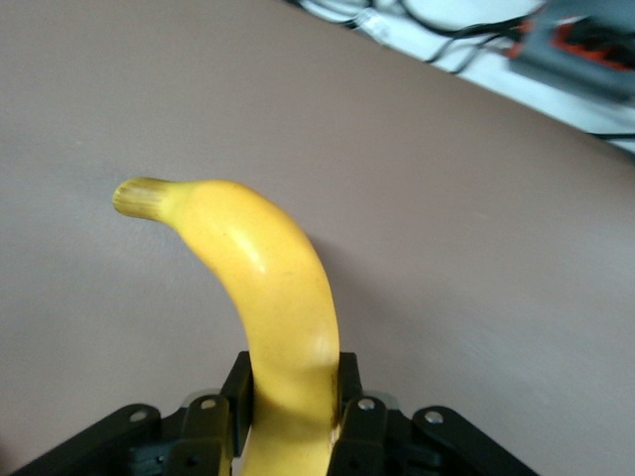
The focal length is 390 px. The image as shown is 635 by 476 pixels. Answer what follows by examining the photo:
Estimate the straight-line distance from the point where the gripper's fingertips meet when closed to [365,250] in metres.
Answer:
0.114

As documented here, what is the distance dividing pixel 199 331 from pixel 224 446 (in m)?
0.157

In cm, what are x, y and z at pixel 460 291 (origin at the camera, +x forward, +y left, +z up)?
(25.7, -9.4, -3.3)

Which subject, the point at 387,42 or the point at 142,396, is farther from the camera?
the point at 387,42

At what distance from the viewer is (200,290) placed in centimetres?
24.5

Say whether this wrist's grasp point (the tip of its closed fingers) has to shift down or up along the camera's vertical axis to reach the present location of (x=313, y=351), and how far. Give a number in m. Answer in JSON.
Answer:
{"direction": "up", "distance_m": 0.025}

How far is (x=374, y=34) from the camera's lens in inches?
10.45

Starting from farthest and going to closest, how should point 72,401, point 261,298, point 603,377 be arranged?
point 603,377 > point 72,401 > point 261,298

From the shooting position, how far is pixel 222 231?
0.440 ft

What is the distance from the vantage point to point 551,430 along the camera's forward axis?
253 mm

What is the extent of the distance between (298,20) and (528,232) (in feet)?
0.709

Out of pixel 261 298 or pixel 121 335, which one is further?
pixel 121 335

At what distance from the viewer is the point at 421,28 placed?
26.3 cm

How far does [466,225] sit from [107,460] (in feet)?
0.770

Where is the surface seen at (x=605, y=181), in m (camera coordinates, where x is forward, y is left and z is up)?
(0.270, -0.202, 0.043)

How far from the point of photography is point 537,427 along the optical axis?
25.3 centimetres

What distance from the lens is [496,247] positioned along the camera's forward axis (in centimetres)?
26.1

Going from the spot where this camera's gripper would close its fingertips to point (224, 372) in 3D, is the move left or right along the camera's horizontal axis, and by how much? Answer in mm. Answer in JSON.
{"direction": "left", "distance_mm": 50}

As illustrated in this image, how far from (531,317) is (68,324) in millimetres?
300

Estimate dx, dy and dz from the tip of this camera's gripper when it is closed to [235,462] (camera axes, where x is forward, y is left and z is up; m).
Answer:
(0.000, 0.026, -0.033)

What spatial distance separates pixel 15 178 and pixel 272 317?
0.726ft

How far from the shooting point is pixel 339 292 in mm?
251

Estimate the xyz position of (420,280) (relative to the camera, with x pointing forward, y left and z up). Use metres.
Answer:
(0.255, -0.066, -0.025)

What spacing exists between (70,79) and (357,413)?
272 millimetres

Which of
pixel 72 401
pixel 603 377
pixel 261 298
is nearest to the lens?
pixel 261 298

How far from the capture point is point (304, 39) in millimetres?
264
